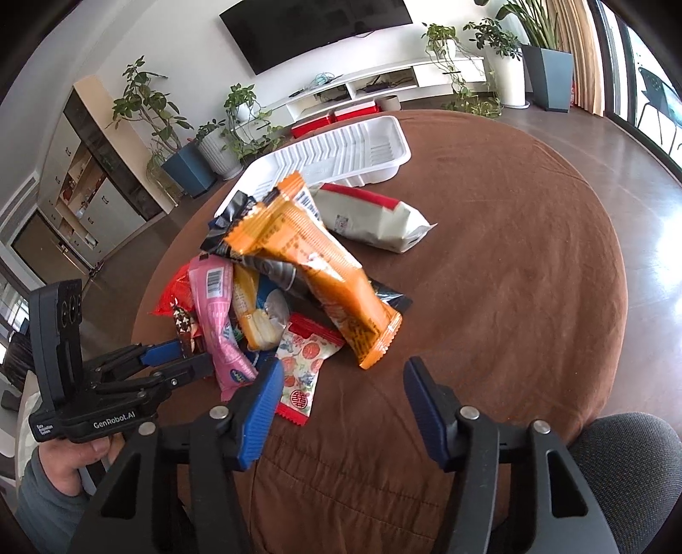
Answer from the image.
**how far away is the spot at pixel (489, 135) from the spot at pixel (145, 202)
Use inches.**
About 140.7 in apart.

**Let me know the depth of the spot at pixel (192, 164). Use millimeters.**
Somewhere near 1982 mm.

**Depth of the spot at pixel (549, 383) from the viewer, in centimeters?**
I'd say 11.2 cm.

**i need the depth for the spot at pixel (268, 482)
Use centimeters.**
Its depth is about 13.6 cm.

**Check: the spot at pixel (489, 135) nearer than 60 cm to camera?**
yes

